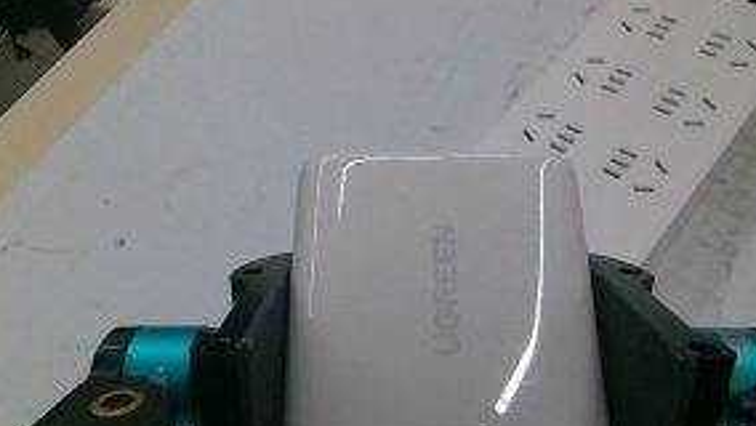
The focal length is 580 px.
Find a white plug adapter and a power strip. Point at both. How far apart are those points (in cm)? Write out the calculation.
White plug adapter: at (448, 379), depth: about 9.1 cm
Power strip: at (642, 99), depth: about 25.2 cm
Gap across the image: about 14.3 cm
Depth gap = 25.2 - 9.1 = 16.1 cm
Total distance = sqrt(gap across the image^2 + depth gap^2) = sqrt(14.3^2 + 16.1^2) = 21.5 cm
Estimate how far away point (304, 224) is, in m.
0.107
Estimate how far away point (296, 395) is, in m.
0.093
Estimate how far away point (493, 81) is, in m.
0.314
